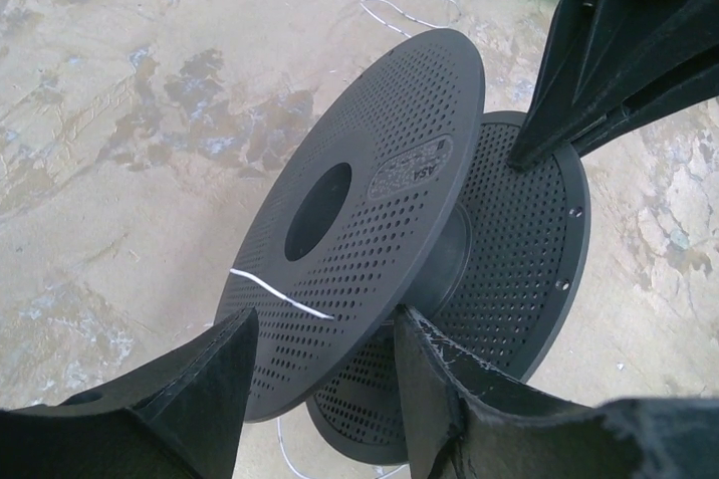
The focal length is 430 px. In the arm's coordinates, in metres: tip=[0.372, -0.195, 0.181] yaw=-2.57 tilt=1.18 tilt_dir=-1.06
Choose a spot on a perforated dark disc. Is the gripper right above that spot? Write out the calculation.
Perforated dark disc: pixel (500, 315)
Going straight down, the gripper lands at: (326, 315)
Error right in the image ≈ 0.070 m
Error up in the image ≈ 0.004 m
Image right, in the arm's axes = (cos(yaw), sin(yaw)) = (cos(-2.57), sin(-2.57)) = (-0.841, -0.541)
Image up, in the arm's axes = (-sin(yaw), cos(yaw)) = (0.541, -0.841)
Move = error right * image right + error up * image up = 0.070 * (-0.841, -0.541) + 0.004 * (0.541, -0.841) = (-0.057, -0.041) m
New position = tip + move = (0.372, -0.195) + (-0.057, -0.041) = (0.315, -0.236) m
Distance to move = sqrt((-0.057)^2 + (-0.041)^2) = 0.070 m
Lined up (within 0.02 m)? 0.070 >= 0.02, so no
